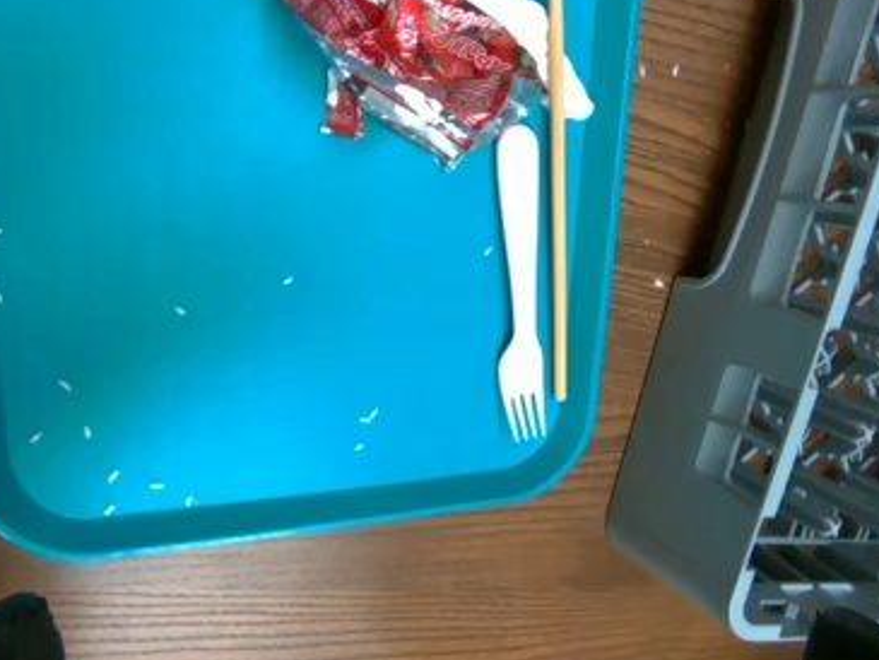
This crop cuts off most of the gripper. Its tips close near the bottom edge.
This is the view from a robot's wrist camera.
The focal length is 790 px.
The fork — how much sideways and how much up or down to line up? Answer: Right: 4.0 cm, then up: 0.2 cm.
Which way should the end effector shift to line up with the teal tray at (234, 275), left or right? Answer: Left.
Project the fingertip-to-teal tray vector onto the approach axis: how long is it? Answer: 25.8 cm.
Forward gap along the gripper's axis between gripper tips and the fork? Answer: 31.0 cm.
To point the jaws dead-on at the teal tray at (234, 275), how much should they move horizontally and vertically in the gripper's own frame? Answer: Left: 8.8 cm, then down: 4.7 cm.
